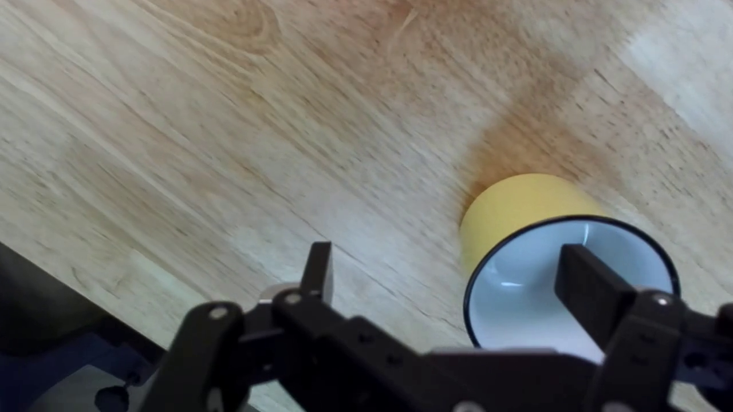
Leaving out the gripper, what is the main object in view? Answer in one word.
Cup
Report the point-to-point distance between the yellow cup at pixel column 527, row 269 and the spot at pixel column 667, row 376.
201 mm.
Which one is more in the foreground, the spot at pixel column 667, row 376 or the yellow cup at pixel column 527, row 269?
The spot at pixel column 667, row 376.
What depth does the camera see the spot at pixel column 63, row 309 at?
1138 mm.
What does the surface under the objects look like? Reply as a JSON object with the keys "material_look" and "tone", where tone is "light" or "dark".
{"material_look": "wood grain", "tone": "light"}
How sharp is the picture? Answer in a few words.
Slightly soft and blurry
